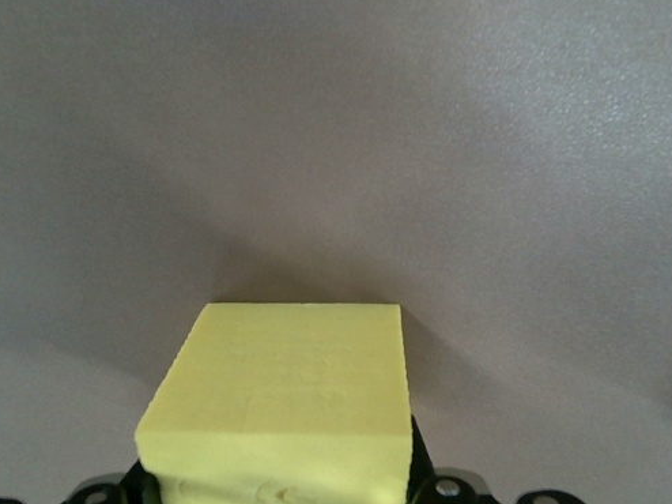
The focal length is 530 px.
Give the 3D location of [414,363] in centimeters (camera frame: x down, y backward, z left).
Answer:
(3.6, -17.3, -2.6)

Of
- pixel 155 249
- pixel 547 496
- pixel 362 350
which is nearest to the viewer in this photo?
pixel 547 496

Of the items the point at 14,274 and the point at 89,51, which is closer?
the point at 89,51

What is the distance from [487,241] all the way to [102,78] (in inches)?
4.73

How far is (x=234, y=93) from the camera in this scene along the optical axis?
14.5 cm

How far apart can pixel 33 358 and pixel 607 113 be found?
7.85 inches

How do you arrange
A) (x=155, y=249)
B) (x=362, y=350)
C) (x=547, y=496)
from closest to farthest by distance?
(x=547, y=496) → (x=362, y=350) → (x=155, y=249)

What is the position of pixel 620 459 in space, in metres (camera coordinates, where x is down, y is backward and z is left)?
(0.071, -0.183, -0.098)

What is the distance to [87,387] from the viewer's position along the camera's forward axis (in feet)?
0.614

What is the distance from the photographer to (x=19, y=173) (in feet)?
0.518

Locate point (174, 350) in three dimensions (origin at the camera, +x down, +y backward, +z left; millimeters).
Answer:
(34, -178, 55)

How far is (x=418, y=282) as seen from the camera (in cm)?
16.3

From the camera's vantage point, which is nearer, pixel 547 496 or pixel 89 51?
pixel 547 496

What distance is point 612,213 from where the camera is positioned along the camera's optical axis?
0.151m

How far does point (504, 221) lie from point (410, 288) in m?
0.034

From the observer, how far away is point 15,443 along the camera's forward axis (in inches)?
7.86

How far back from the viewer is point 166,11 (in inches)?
5.44

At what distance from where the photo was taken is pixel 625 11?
13.1 cm

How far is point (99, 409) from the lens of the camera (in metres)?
0.190

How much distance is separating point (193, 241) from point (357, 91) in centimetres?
6.7

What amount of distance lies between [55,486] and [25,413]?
36mm

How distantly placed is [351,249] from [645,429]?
0.117 metres
